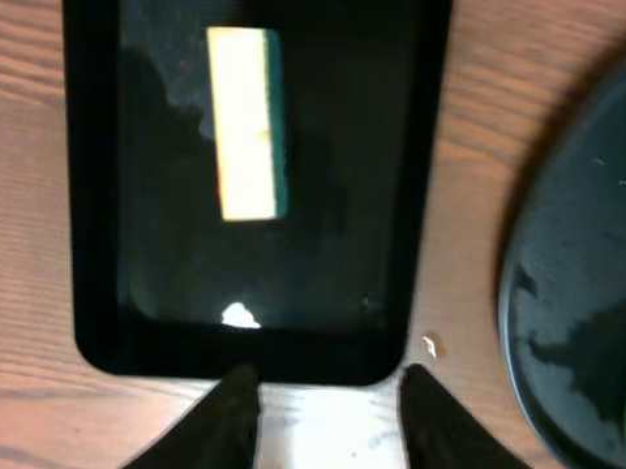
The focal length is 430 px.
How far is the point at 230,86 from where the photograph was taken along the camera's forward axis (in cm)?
19.6

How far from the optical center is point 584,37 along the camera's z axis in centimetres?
24.9

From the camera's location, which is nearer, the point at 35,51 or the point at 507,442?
the point at 35,51

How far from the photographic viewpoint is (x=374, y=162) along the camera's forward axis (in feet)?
0.851

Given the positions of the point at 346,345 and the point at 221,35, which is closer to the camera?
the point at 221,35

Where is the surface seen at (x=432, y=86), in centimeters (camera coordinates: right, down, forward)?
(6.6, -8.1, 23.0)

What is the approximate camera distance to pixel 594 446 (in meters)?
0.304

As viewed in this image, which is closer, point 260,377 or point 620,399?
point 260,377

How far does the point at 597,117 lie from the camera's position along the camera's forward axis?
0.831 feet

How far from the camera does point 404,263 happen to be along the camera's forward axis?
0.258 m

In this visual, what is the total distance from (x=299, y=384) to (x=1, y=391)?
0.202m

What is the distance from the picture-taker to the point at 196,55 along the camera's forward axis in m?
0.244

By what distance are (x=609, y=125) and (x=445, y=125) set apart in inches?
4.09

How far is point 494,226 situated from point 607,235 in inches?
3.01

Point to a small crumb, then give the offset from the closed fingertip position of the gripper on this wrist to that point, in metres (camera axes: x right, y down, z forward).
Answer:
[429, 347], offset (0.078, 0.044, 0.194)

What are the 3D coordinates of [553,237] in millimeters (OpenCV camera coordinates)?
(158, 2, 271)

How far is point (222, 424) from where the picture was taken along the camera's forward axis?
8.0 cm

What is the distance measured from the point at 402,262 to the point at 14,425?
282 millimetres
